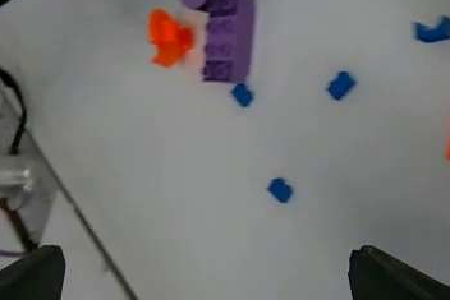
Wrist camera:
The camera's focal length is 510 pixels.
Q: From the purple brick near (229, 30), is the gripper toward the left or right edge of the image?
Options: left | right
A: left
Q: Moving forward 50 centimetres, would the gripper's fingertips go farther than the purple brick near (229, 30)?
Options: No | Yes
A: Yes
